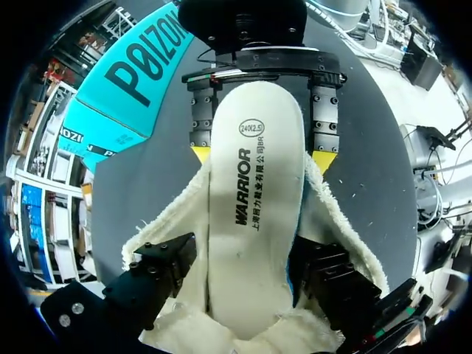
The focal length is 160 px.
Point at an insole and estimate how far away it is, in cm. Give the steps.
Position in the image: (258, 136)
Edges: (209, 210), (299, 211)
Apparent size = sqrt((299 - 209)**2 + (211 - 210)**2) = 90 px
True size ~ 5.5 cm
Depth = focal length * true size / apparent size = 160 * 5.5 / 90 = 9.8 cm
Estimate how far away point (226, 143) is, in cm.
9.6
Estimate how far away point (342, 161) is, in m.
0.13
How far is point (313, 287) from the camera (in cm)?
5.2
